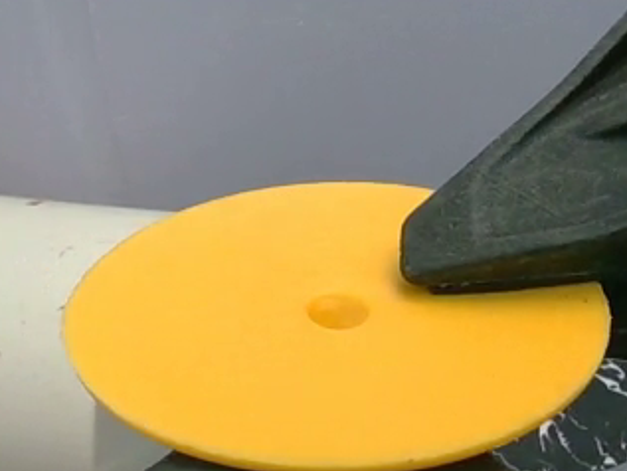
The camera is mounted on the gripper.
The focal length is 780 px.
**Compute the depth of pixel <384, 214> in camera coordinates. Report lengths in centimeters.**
Estimated at 13.0 cm.

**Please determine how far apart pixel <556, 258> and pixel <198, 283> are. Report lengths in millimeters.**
Looks like 51 mm.

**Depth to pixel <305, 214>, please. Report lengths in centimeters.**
About 13.1 cm from the camera.

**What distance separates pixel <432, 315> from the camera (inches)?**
4.2 in or so.

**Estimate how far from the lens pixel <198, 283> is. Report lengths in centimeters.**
11.3 cm from the camera.

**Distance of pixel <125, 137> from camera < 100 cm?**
yes

